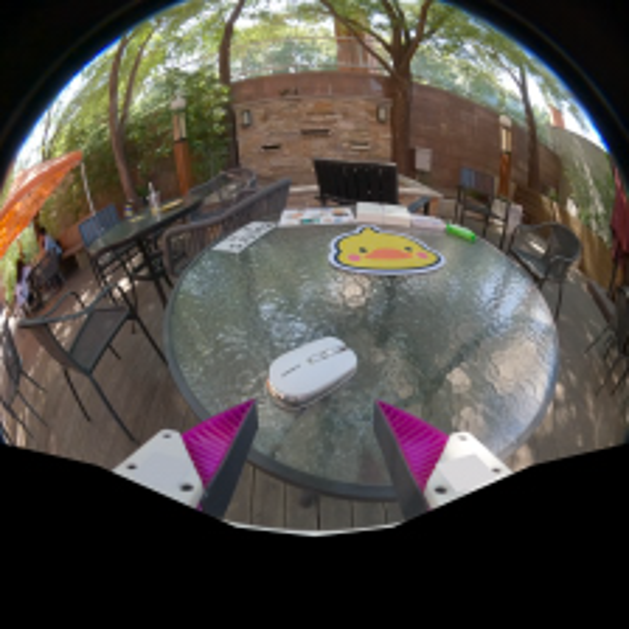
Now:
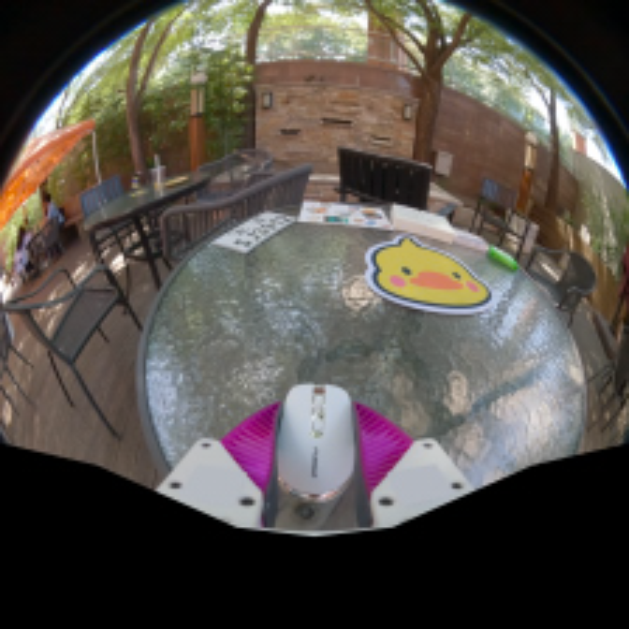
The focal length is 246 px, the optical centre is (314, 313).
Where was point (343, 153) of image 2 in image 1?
[318, 163]
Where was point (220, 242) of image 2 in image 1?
[216, 248]
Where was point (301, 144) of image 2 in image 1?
[284, 158]
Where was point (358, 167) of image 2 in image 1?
[332, 174]
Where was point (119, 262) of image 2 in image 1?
[125, 284]
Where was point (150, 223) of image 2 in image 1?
[151, 245]
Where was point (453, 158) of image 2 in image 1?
[432, 153]
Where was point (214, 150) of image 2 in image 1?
[201, 172]
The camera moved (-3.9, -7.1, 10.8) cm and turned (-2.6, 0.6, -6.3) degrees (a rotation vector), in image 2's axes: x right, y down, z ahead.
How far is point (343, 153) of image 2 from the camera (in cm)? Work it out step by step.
Same point in image 1: (318, 163)
Lens distortion: too large to triangulate
Estimated depth ~ 97.1 cm
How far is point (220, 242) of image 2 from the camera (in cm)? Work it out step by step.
Same point in image 1: (216, 248)
Lens distortion: too large to triangulate
Estimated depth ~ 41.6 cm
